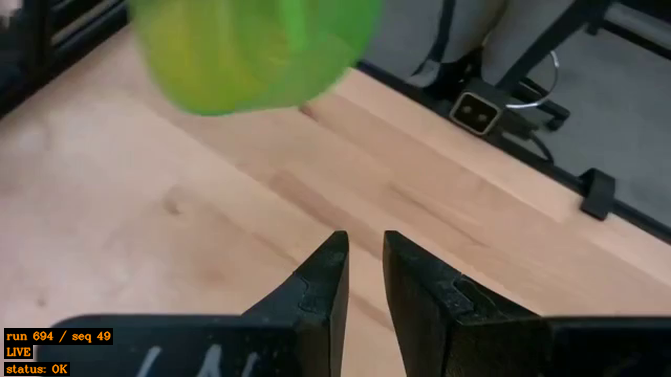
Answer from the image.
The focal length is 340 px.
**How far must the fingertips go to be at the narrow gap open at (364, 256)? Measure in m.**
approximately 0.220 metres

